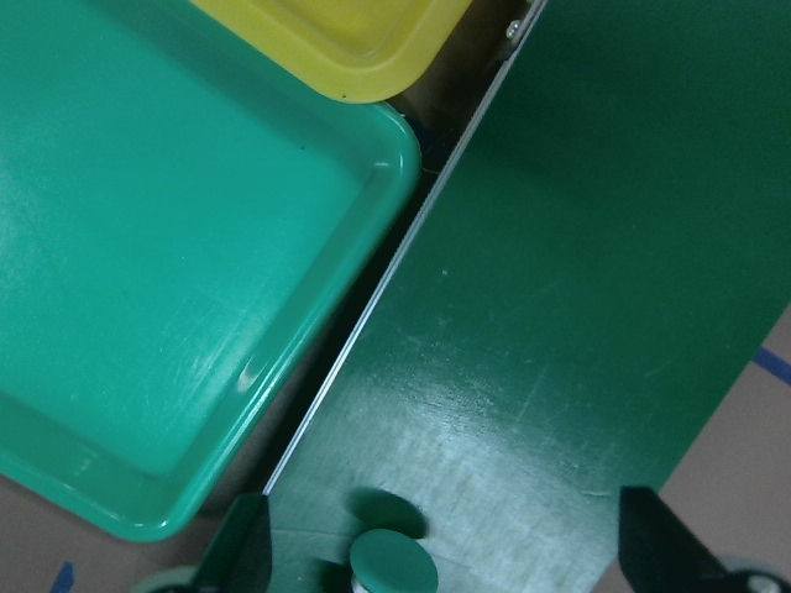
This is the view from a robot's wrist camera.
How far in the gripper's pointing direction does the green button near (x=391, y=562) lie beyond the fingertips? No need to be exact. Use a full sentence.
To be level with the green button near (x=391, y=562), the gripper must still advance 8 cm.
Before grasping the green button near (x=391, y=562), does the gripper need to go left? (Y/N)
Y
